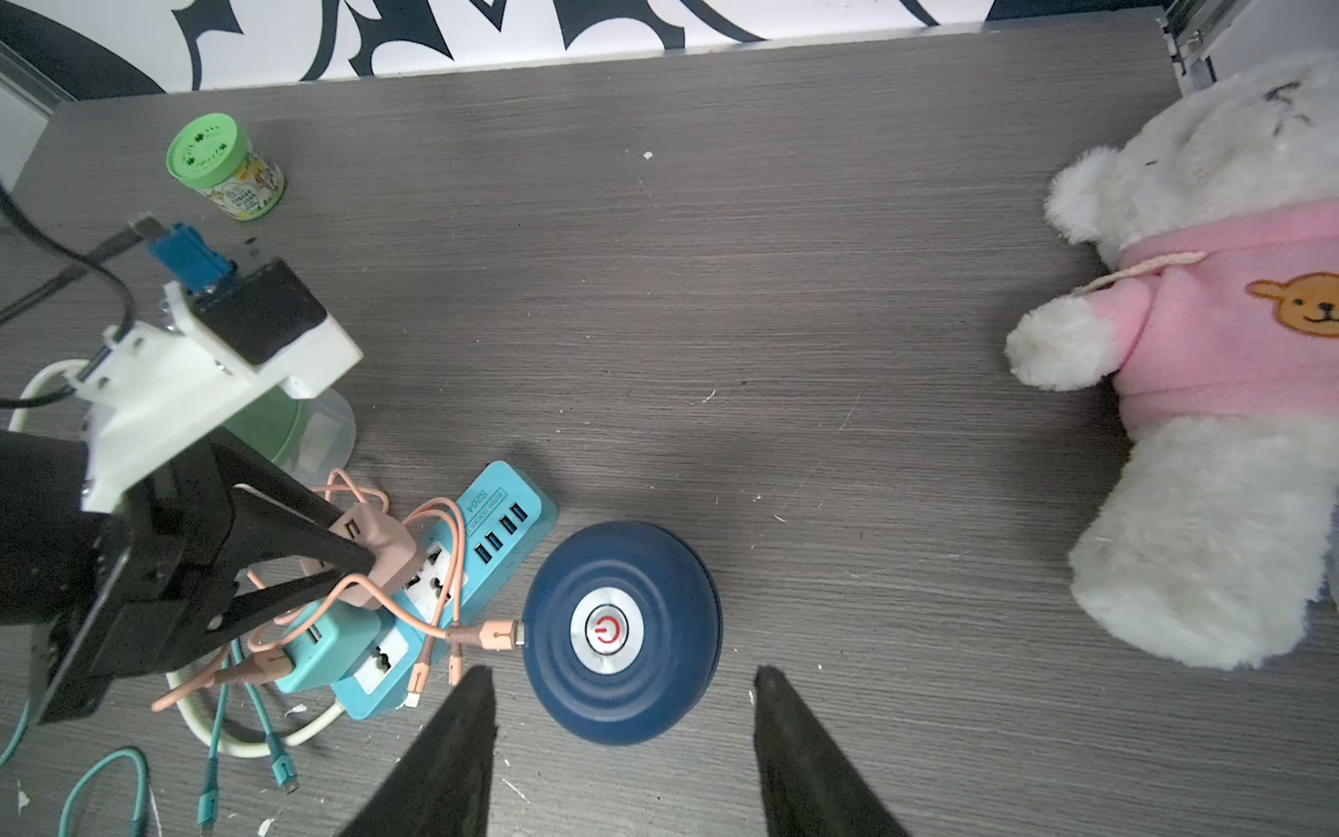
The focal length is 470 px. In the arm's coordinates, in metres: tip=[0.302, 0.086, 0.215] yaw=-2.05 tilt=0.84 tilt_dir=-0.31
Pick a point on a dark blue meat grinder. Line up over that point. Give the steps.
Dark blue meat grinder: pixel (624, 630)
Spot straight below the gripper: (688, 654)
Offset right in the picture ≈ -0.025 m
Offset up in the picture ≈ 0.007 m
Picture right, in the arm's axes = (cos(yaw), sin(yaw)) = (cos(-2.05), sin(-2.05)) = (-0.461, -0.887)
Picture up, in the arm's axes = (-sin(yaw), cos(yaw)) = (0.887, -0.461)
Move = offset right × picture right + offset up × picture up = -0.025 × (-0.461, -0.887) + 0.007 × (0.887, -0.461) = (0.018, 0.019) m
New position = tip + move = (0.302, 0.086) + (0.018, 0.019) = (0.320, 0.105) m
Distance to move = √(0.018² + 0.019²) = 0.026 m
Lined up already (within 0.02 m)? 0.026 ≥ 0.02, so no
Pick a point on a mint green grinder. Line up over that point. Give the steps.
Mint green grinder: pixel (289, 435)
Spot straight below the gripper: (688, 654)
Offset right in the picture ≈ -0.250 m
Offset up in the picture ≈ 0.107 m
Picture right, in the arm's axes = (cos(yaw), sin(yaw)) = (cos(-2.05), sin(-2.05)) = (-0.461, -0.887)
Picture up, in the arm's axes = (-sin(yaw), cos(yaw)) = (0.887, -0.461)
Move = offset right × picture right + offset up × picture up = -0.250 × (-0.461, -0.887) + 0.107 × (0.887, -0.461) = (0.210, 0.172) m
New position = tip + move = (0.302, 0.086) + (0.210, 0.172) = (0.512, 0.258) m
Distance to move = √(0.210² + 0.172²) = 0.271 m
Lined up already (within 0.02 m)? 0.271 ≥ 0.02, so no
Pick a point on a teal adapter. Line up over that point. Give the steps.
Teal adapter: pixel (326, 645)
Spot straight below the gripper: (688, 654)
Offset right in the picture ≈ -0.186 m
Offset up in the picture ≈ -0.003 m
Picture right, in the arm's axes = (cos(yaw), sin(yaw)) = (cos(-2.05), sin(-2.05)) = (-0.461, -0.887)
Picture up, in the arm's axes = (-sin(yaw), cos(yaw)) = (0.887, -0.461)
Move = offset right × picture right + offset up × picture up = -0.186 × (-0.461, -0.887) + (-0.003) × (0.887, -0.461) = (0.083, 0.166) m
New position = tip + move = (0.302, 0.086) + (0.083, 0.166) = (0.385, 0.252) m
Distance to move = √(0.083² + 0.166²) = 0.186 m
Lined up already (within 0.02 m)? 0.186 ≥ 0.02, so no
